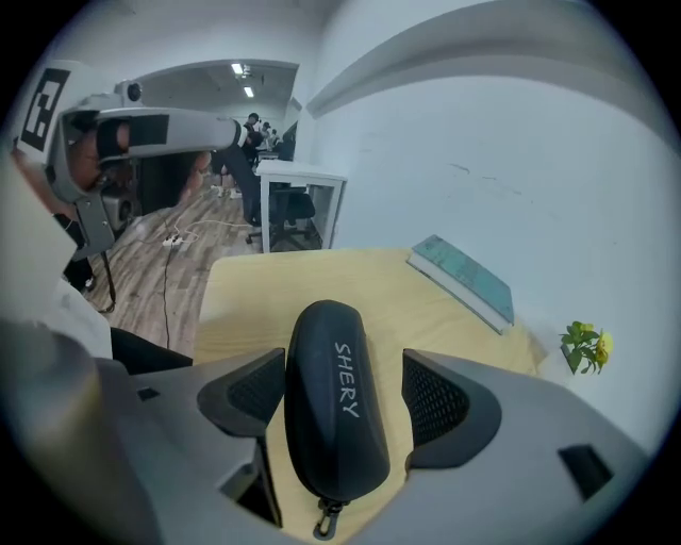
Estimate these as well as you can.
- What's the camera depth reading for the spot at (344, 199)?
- 1159 mm or so.
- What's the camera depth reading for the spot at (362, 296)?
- 237 mm or so.
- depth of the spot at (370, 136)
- 766 mm or so.
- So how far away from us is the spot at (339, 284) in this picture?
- It's about 245 mm away.
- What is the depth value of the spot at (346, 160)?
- The camera is 1069 mm from the spot at (346, 160).
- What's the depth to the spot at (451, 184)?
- It's 426 mm away.
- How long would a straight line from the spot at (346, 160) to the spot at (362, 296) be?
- About 1212 mm apart.
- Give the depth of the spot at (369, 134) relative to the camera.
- The depth is 769 mm.
